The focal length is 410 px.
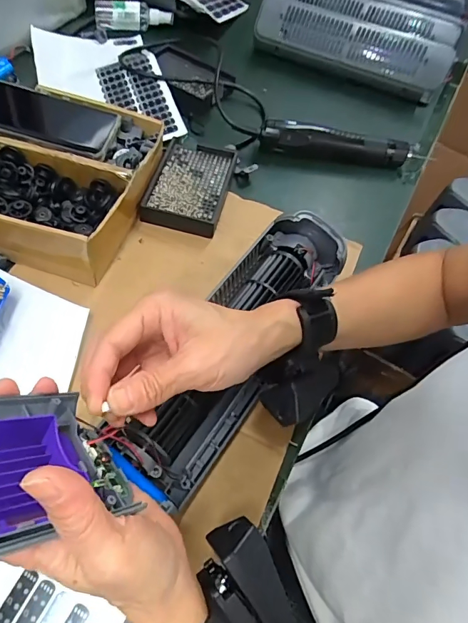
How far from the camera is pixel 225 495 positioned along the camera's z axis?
13.29 inches

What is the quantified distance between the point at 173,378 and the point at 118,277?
0.234 meters

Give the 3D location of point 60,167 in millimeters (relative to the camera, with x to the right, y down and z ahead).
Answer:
(-190, -154, 423)

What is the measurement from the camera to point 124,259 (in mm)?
445

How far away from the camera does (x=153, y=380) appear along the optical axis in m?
0.232

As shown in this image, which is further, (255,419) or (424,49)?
(424,49)

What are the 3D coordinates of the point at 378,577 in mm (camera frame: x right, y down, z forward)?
(73, 142, 228)

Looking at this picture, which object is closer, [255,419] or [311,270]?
[255,419]

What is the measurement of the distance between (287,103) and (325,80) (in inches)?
3.21

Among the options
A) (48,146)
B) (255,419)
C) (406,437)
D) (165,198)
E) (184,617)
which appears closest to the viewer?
(184,617)

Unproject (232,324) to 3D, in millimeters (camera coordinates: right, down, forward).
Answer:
(-5, 9, 252)

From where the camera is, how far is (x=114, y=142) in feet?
1.479

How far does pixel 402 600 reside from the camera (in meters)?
0.209

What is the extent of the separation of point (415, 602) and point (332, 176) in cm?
51.1

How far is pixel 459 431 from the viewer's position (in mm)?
229

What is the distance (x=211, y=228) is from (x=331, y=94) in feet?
1.319

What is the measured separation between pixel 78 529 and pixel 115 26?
82.1 centimetres

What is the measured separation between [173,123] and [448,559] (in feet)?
1.828

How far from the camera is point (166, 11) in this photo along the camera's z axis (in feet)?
2.381

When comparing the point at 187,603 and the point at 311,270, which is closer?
the point at 187,603

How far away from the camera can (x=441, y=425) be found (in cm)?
24.1

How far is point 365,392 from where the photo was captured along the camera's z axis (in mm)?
677

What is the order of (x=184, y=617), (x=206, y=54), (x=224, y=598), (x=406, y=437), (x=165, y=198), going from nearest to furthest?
(x=184, y=617) < (x=224, y=598) < (x=406, y=437) < (x=165, y=198) < (x=206, y=54)
